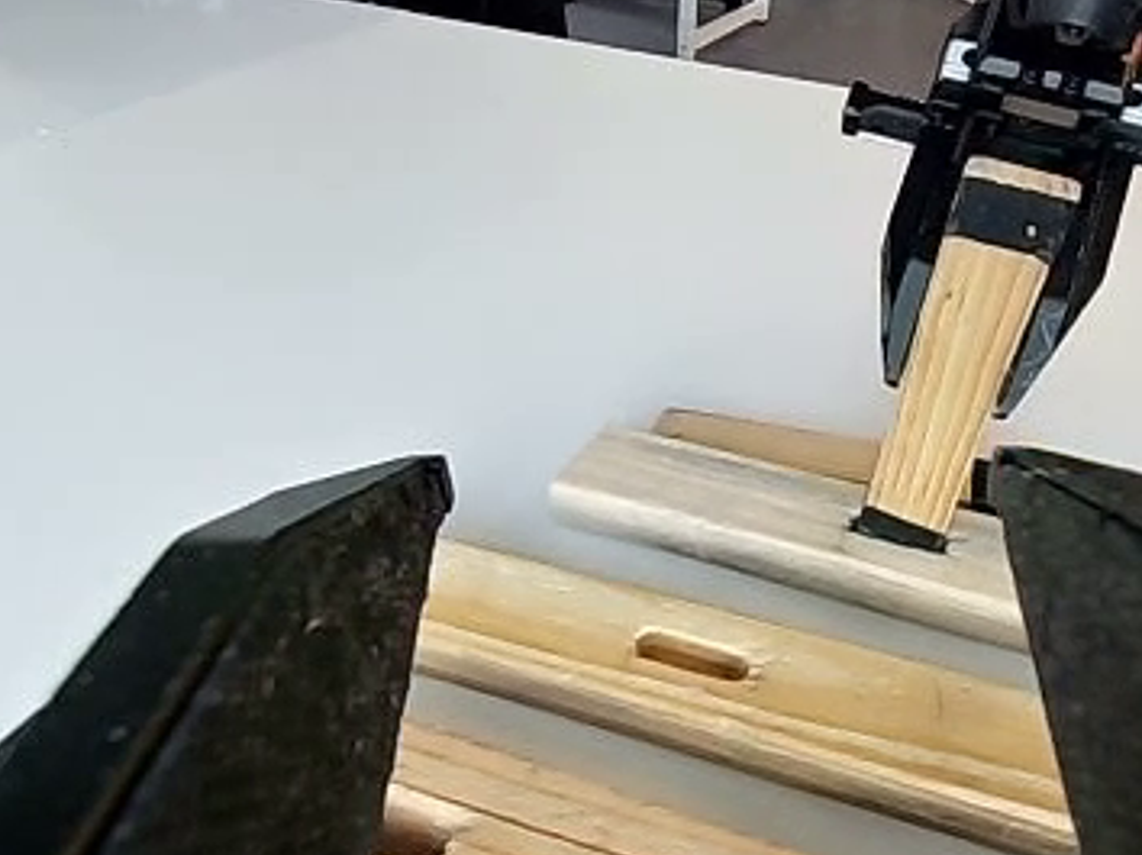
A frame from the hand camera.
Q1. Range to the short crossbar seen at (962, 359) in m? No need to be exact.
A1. 0.25m

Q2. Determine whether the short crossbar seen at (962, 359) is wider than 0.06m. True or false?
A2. False

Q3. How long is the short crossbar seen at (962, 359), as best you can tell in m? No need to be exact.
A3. 0.10m

